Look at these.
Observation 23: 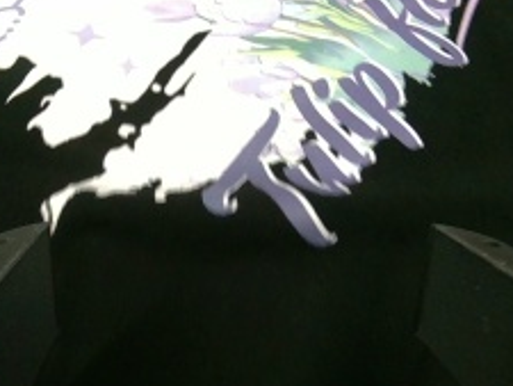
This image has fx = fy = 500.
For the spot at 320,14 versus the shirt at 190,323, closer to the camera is the shirt at 190,323.
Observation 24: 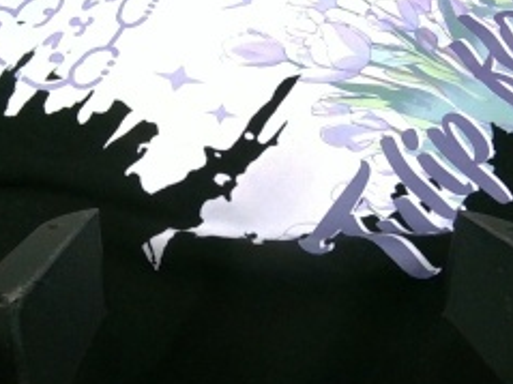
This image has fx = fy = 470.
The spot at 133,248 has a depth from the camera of 13.8cm.
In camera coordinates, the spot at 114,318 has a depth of 12.8cm.
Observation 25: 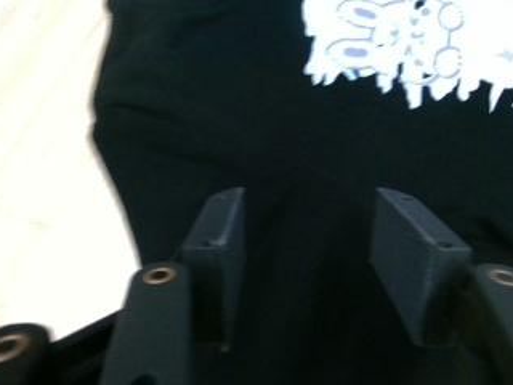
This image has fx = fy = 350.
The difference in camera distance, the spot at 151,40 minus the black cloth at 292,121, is 3.8cm.
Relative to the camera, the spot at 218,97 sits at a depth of 20.1cm.
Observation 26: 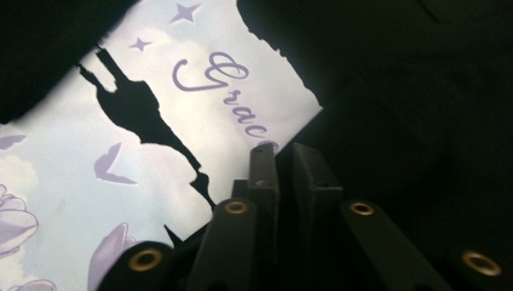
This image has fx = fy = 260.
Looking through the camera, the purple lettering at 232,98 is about 11.8cm away.
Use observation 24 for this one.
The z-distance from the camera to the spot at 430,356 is 12.6cm.
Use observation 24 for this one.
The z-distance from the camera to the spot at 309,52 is 17.3cm.
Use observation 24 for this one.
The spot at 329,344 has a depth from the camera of 12.7cm.
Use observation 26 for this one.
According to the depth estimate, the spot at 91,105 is 11.1cm from the camera.
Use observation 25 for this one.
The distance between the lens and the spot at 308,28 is 20.4cm.
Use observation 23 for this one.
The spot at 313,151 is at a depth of 15.3cm.
